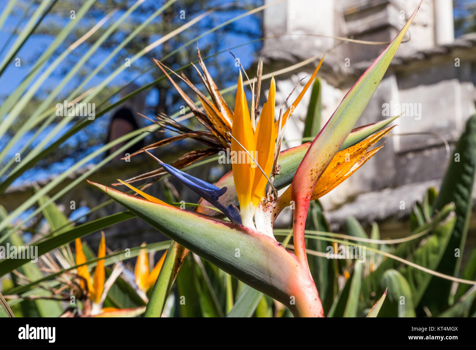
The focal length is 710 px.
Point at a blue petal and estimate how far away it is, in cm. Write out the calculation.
Location: (205, 192)
Edge pixels: (159, 162), (241, 218)
Span in the image = sqrt((241 - 159)^2 + (218 - 162)^2) = 99 px
Actual span: about 6.6 cm
Distance from the camera = focal length * actual span / span in the image = 710 * 6.6 / 99 = 47.3 cm
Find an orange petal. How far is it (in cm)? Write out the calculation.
Location: (240, 155)
Edge pixels: (240, 72), (244, 222)
Span in the image = sqrt((244 - 240)^2 + (222 - 72)^2) = 150 px
Actual span: about 10.0 cm
Distance from the camera = focal length * actual span / span in the image = 710 * 10.0 / 150 = 47.3 cm
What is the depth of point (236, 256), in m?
0.43
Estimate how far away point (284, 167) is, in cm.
52.3
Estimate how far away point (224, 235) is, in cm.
43.7
